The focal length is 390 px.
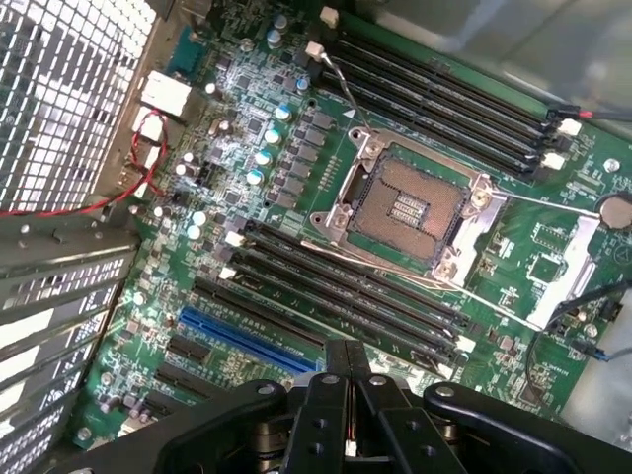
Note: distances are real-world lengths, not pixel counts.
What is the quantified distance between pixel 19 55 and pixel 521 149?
240 millimetres

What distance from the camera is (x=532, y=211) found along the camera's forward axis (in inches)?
9.09

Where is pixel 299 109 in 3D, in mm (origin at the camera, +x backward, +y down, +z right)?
(-232, -79, -9)

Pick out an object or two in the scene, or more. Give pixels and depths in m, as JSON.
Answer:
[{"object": "square silver processor socket", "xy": [406, 203], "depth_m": 0.233}, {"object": "green motherboard", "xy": [247, 139], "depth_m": 0.235}]

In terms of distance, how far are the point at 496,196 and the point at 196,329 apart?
0.19 meters

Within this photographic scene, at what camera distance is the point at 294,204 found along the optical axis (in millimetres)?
234

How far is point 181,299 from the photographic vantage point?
0.24m

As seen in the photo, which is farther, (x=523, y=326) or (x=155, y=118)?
(x=523, y=326)

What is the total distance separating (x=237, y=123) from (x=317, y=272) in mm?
101

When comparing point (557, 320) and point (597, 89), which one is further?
point (557, 320)

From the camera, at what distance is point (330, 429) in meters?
0.08

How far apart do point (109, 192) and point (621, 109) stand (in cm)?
28.3

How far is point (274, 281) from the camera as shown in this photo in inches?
9.39

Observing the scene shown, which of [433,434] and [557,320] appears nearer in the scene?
[433,434]

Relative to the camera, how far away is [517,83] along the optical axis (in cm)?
22.1

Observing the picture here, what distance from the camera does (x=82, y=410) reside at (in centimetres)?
25.2

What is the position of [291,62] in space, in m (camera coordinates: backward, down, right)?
(-0.230, -0.106, -0.014)

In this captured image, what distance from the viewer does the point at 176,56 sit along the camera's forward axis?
22.1 cm
